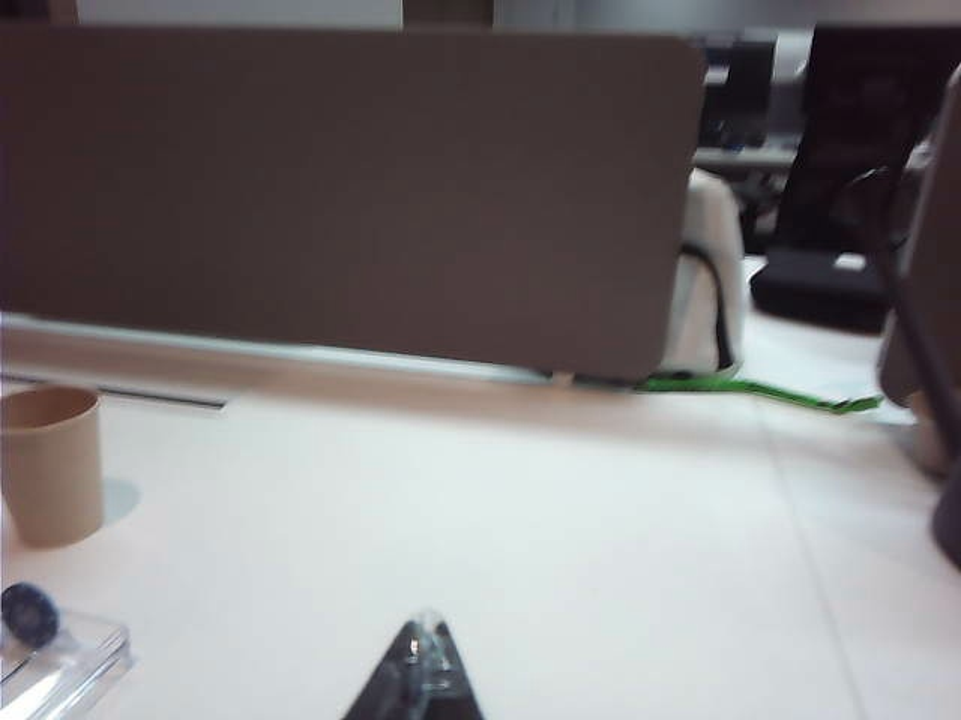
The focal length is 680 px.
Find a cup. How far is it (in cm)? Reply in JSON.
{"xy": [51, 480], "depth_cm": 44.0}
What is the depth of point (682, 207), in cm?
62.3
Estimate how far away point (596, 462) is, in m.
0.588
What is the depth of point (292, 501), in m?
0.521
